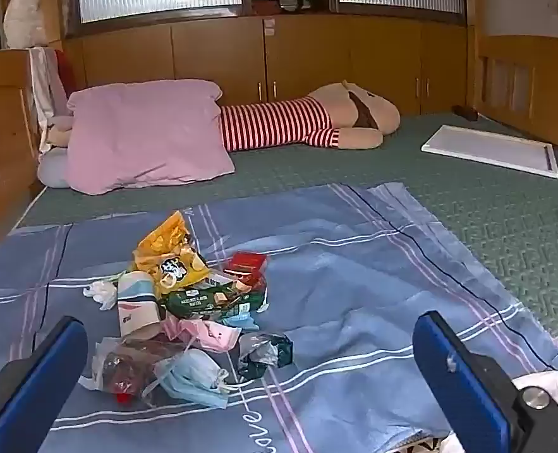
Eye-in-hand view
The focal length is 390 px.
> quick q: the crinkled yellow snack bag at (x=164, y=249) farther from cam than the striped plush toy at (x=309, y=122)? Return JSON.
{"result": false}
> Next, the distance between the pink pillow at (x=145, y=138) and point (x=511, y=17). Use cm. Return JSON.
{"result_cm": 167.4}
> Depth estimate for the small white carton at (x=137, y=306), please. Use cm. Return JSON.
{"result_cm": 48.4}
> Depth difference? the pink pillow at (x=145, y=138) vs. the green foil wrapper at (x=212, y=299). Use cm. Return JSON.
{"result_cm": 56.1}
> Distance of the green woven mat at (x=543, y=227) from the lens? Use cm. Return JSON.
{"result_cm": 75.0}
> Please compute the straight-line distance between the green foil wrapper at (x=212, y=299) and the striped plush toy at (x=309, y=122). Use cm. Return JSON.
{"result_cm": 95.0}
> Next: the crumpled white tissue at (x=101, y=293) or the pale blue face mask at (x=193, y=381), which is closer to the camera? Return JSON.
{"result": "pale blue face mask"}
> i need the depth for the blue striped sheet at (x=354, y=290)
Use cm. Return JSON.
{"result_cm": 60.7}
